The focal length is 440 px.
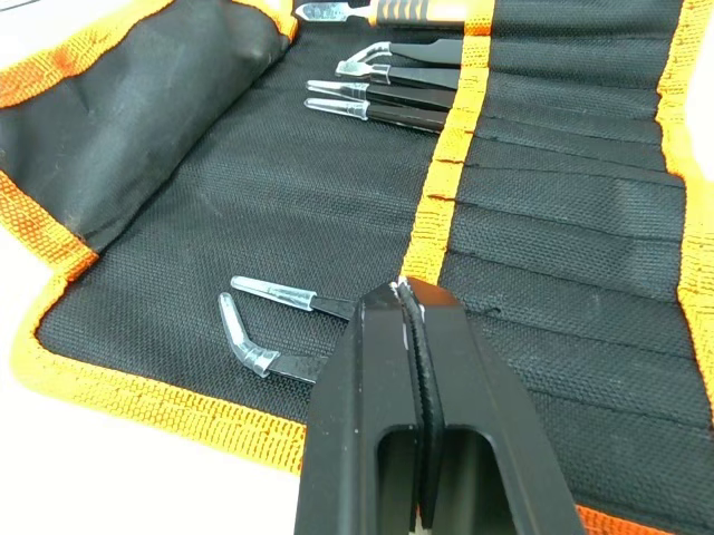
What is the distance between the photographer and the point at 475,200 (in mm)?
126

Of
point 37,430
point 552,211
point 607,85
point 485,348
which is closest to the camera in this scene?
point 485,348

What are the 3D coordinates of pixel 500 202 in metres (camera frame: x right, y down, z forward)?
(0.041, -0.018, 0.124)

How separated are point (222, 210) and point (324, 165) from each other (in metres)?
0.035

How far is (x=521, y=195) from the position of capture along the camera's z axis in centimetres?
12.6

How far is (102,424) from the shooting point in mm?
95

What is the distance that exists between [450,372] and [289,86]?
0.494 ft

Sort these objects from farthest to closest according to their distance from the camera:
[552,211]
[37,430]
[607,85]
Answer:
[607,85], [552,211], [37,430]

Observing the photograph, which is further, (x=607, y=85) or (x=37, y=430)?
(x=607, y=85)

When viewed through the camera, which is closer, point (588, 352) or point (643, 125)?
point (588, 352)

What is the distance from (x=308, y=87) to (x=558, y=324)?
13.0cm

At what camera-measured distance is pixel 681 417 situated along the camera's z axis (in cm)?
8.7

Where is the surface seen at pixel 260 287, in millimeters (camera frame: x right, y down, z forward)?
(-24, 5, 113)

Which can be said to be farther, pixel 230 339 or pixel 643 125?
pixel 643 125

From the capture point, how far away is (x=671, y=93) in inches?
5.88

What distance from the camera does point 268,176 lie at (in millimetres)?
139

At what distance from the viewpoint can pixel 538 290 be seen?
0.358 ft

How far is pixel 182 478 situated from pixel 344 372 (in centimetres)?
4.7

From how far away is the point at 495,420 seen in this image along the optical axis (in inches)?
2.30

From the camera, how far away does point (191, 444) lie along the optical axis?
0.091 m

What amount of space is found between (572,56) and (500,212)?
78mm

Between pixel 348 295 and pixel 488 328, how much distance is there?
3.5 centimetres

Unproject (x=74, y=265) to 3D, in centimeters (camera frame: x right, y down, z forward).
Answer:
(-7.8, 0.0, 12.0)
